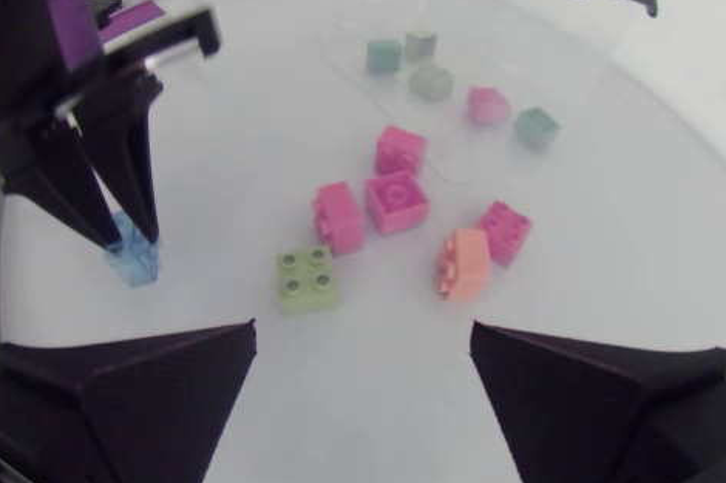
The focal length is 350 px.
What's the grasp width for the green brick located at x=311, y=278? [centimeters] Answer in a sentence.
The green brick located at x=311, y=278 has a width of 3 centimeters.

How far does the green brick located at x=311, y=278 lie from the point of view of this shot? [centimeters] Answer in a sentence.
The green brick located at x=311, y=278 lies at roughly 19 centimeters from the camera.

